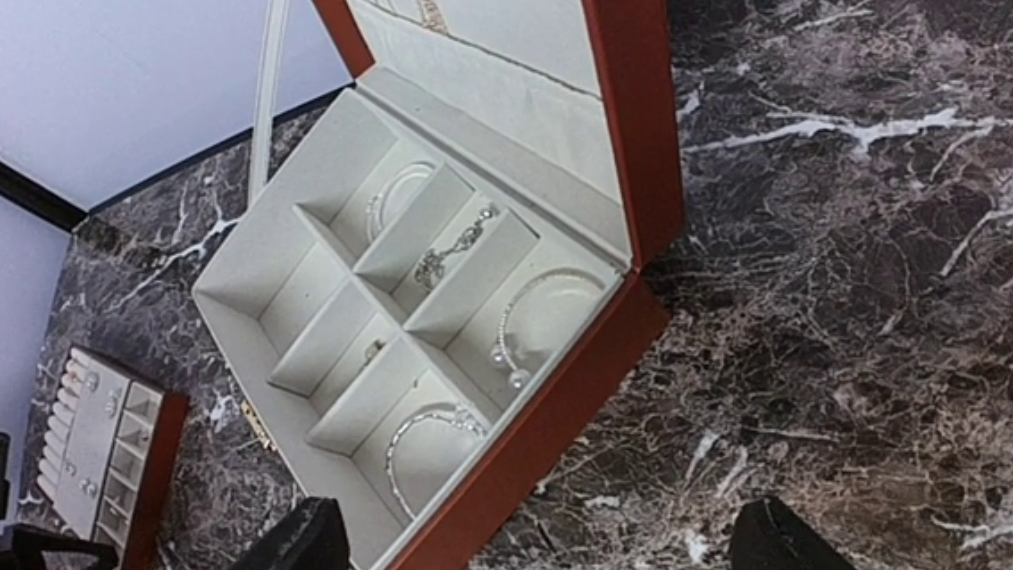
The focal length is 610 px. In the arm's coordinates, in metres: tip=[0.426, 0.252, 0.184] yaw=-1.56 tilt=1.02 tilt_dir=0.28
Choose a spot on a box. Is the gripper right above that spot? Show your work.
Box: at (515, 122)
Where the gripper would land: (703, 528)
Error right in the picture: about -0.050 m
Error up in the picture: about 0.170 m
Picture right, in the arm's axes = (cos(yaw), sin(yaw)) = (cos(-1.56), sin(-1.56)) = (0.011, -1.000)
Picture up, in the arm's axes = (-sin(yaw), cos(yaw)) = (1.000, 0.011)
Move = error right * picture right + error up * picture up = -0.050 * (0.011, -1.000) + 0.170 * (1.000, 0.011) = (0.169, 0.052) m
Goal = tip + move = (0.426, 0.252) + (0.169, 0.052) = (0.595, 0.304) m
Length of the move = sqrt(0.169^2 + 0.052^2) = 0.177 m
Lined up (within 0.02 m)? 0.177 >= 0.02, so no
